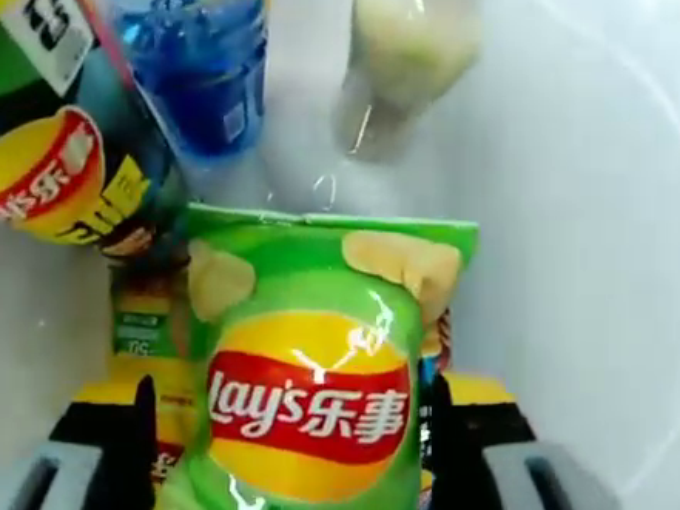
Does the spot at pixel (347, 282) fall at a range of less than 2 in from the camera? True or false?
False
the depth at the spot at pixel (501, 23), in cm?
Somewhere near 28.9 cm.
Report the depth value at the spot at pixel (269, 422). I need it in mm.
Looks like 82 mm.
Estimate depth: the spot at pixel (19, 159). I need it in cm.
The depth is 3.6 cm.
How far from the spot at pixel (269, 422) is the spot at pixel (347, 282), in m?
Approximately 0.049 m.
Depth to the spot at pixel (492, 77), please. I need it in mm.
263 mm, roughly.
